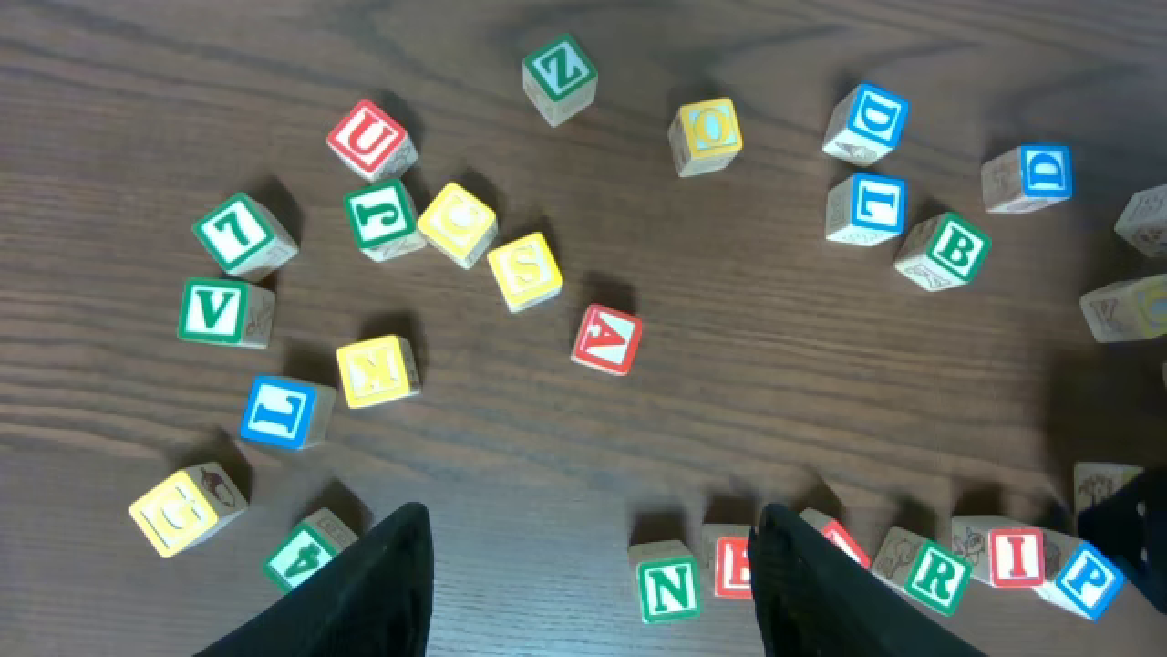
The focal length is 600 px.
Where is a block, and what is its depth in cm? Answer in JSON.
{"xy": [560, 75], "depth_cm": 30.9}
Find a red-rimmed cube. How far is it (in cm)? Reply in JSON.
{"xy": [606, 338], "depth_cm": 29.8}
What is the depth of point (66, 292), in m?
0.306
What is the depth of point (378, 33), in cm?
33.4
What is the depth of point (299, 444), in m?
0.281
